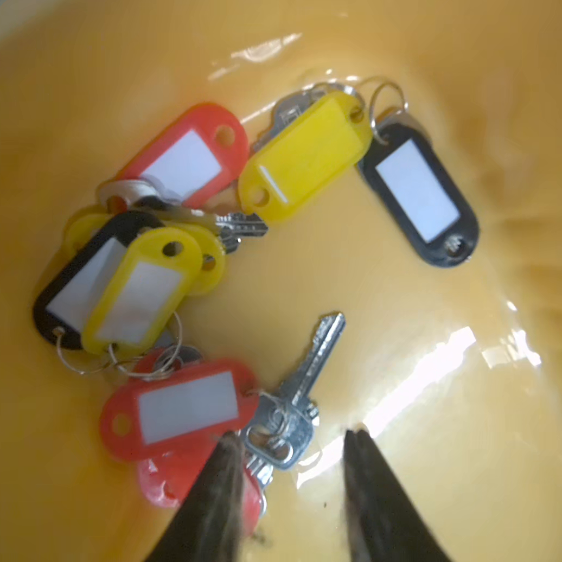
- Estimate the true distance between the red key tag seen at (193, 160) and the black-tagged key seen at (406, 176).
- 6.6 centimetres
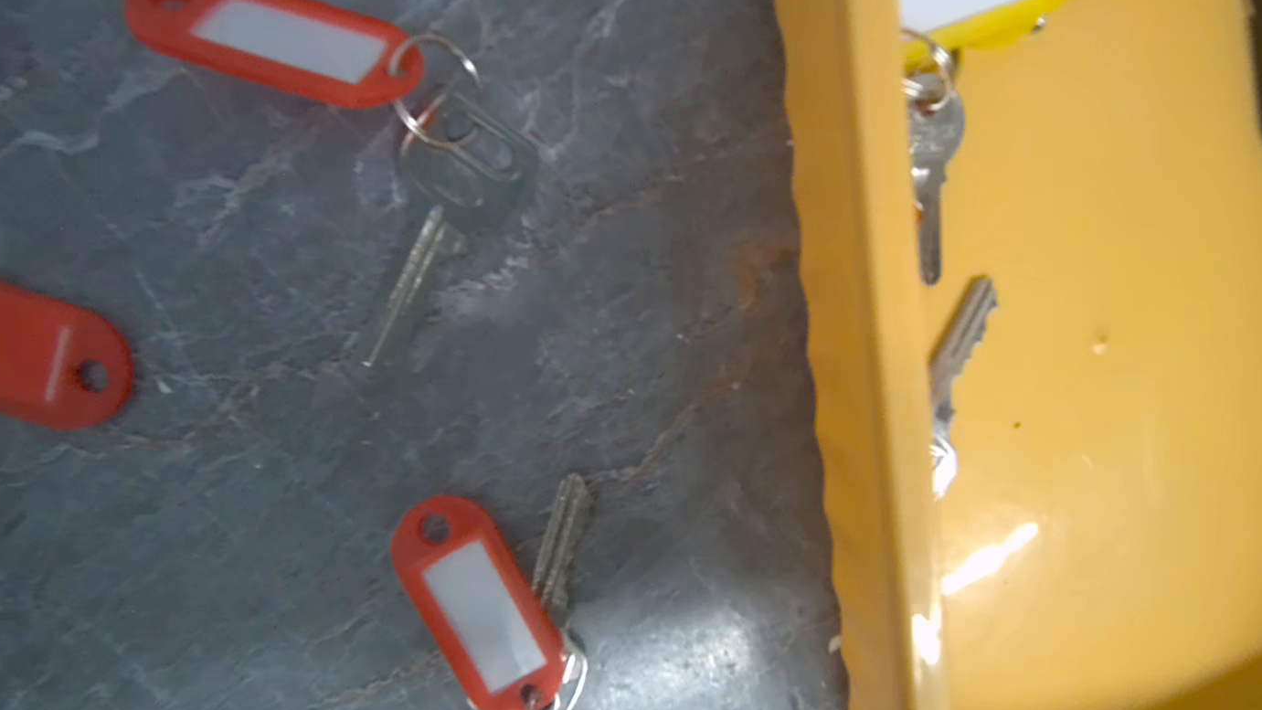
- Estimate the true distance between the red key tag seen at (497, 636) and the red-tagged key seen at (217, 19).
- 11.9 centimetres
